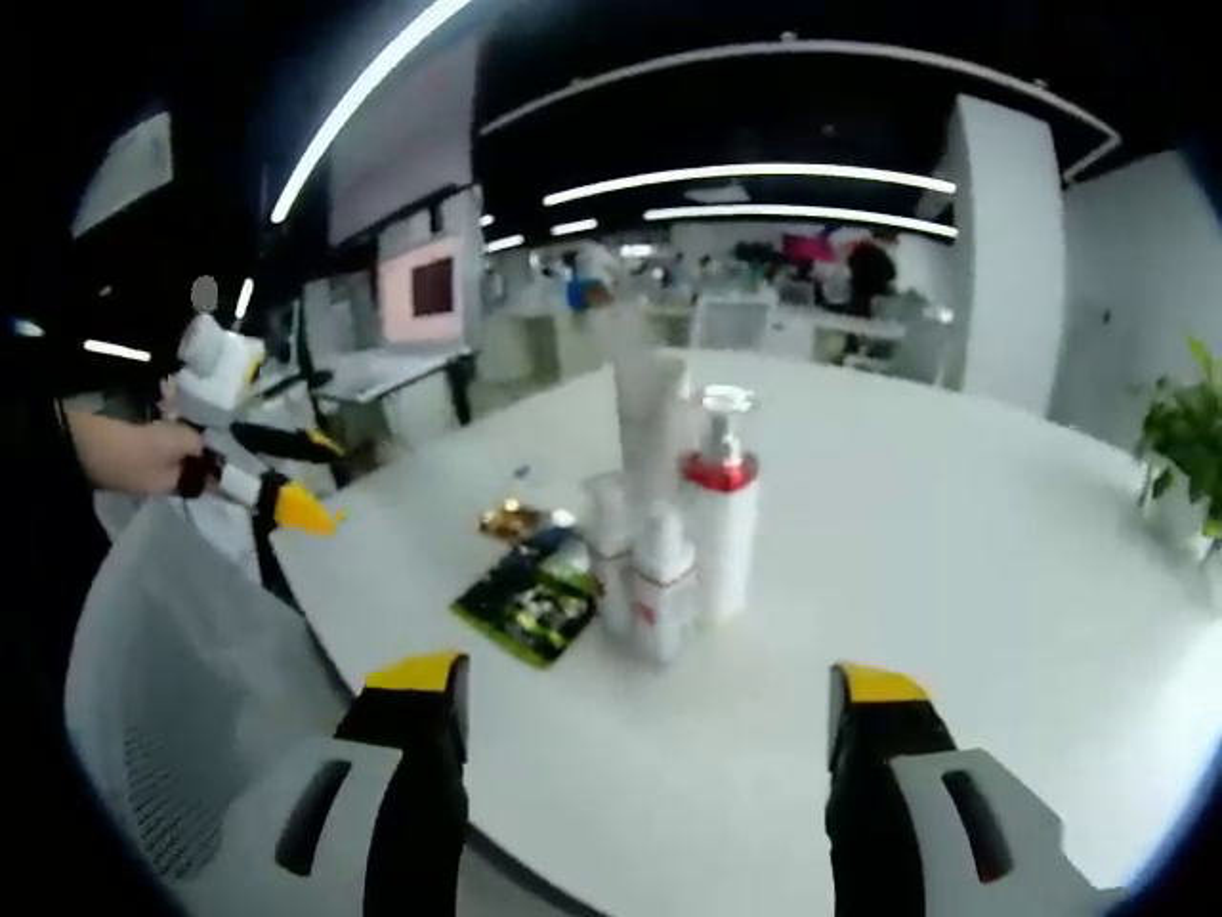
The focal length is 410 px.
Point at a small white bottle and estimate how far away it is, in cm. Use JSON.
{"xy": [663, 554], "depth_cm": 20.9}
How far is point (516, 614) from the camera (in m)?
0.29
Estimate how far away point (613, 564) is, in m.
0.23
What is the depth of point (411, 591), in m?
0.32
